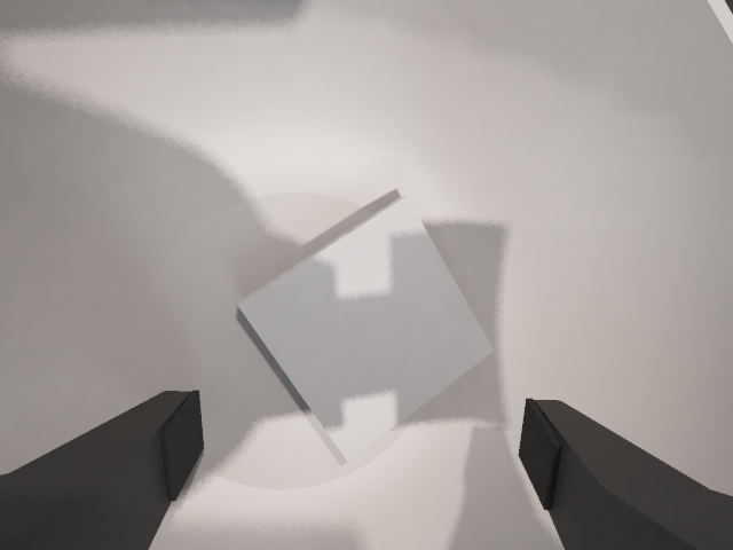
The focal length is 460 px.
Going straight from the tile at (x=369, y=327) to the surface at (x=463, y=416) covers 0.040 m.
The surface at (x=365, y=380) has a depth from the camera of 0.114 m.
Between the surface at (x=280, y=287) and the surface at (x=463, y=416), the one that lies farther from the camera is the surface at (x=463, y=416).
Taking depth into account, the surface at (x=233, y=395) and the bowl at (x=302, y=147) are 0.063 m apart.
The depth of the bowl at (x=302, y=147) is 0.110 m.
